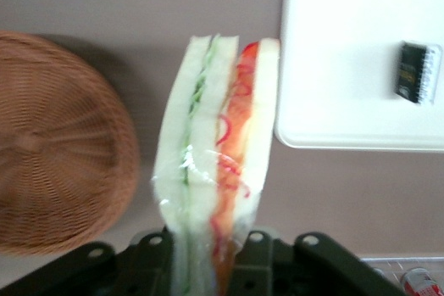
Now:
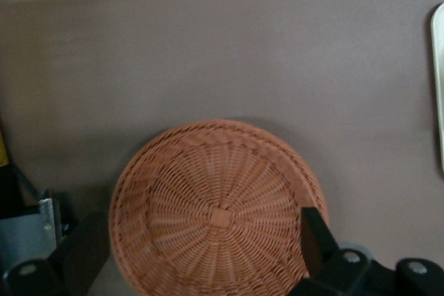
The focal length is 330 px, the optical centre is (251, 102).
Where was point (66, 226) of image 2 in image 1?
out of view
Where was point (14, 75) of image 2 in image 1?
out of view
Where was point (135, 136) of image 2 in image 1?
out of view
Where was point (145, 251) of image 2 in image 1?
out of view
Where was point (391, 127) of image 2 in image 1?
hidden
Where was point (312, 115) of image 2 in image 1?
[144, 47]
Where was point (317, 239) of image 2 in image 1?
on the gripper
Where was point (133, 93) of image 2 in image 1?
out of view
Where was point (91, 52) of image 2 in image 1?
out of view
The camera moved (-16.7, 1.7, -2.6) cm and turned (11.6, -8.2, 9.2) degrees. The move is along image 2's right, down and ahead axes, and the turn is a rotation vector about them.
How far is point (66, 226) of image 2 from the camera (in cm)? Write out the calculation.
In image 1: out of view, so can't triangulate
Estimated depth ≈ 46.6 cm
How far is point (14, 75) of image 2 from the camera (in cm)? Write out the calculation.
In image 1: out of view, so can't triangulate
Estimated depth ≈ 48.0 cm
